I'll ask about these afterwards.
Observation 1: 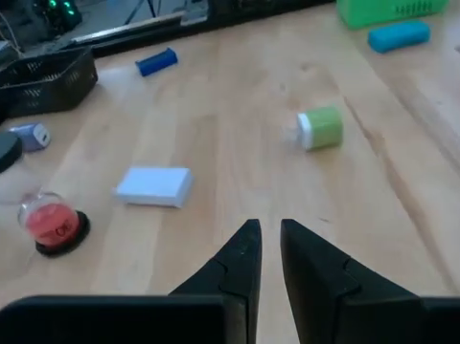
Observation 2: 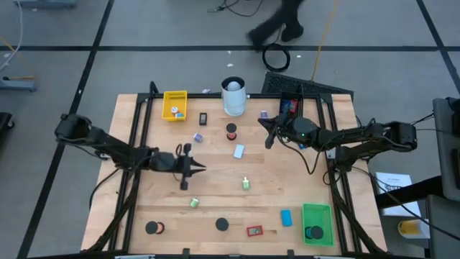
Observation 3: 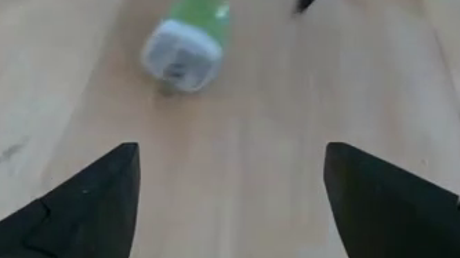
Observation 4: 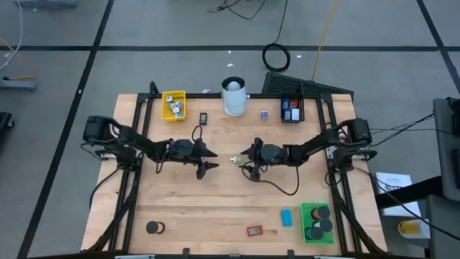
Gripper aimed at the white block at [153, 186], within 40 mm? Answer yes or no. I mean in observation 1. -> No
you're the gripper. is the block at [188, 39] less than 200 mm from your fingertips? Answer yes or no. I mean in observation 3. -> Yes
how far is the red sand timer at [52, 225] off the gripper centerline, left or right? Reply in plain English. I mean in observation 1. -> The left-right offset of the red sand timer at [52, 225] with respect to the end effector is 158 mm left.
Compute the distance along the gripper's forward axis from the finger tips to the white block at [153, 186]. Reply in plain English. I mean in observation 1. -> The fingertips would draw even with the white block at [153, 186] after a forward move of 150 mm.
